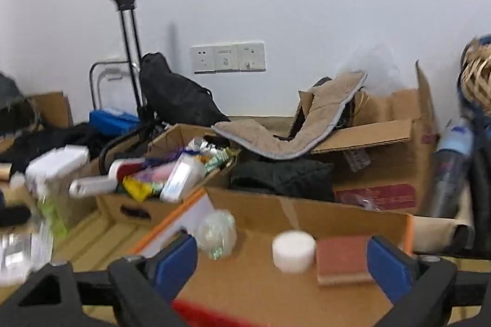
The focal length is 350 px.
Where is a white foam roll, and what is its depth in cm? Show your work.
Position in the image: (294, 248)
Edges: (293, 230), (293, 273)
Size in the image = 273 - 230 = 43 px
True size ≈ 5.9 cm
Distance from the camera = focal length × true size / size in the image = 350 × 5.9 / 43 = 48.0 cm
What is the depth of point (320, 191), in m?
0.537
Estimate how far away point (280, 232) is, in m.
0.518
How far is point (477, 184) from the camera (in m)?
0.487
